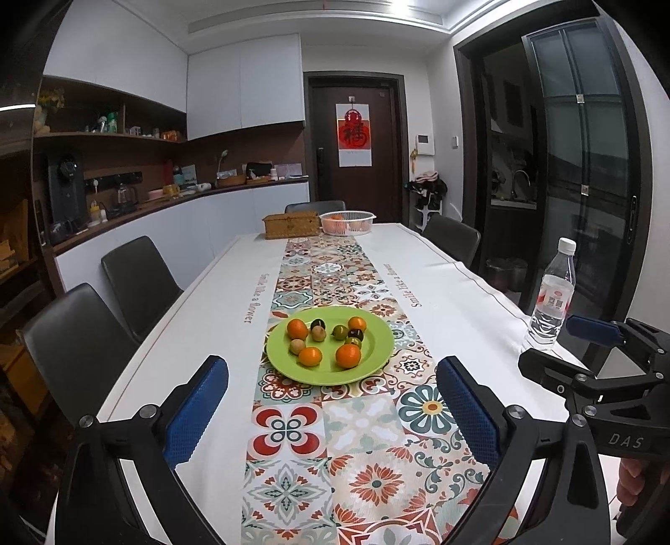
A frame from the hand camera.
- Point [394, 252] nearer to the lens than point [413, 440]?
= No
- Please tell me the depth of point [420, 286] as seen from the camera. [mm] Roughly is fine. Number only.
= 640
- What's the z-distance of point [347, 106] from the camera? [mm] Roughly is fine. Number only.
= 2093
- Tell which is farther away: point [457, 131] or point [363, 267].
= point [457, 131]
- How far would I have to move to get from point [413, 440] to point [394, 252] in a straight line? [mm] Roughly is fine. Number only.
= 725
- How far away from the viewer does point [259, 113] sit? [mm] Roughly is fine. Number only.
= 1658
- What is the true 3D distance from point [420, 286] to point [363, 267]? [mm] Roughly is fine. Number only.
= 202
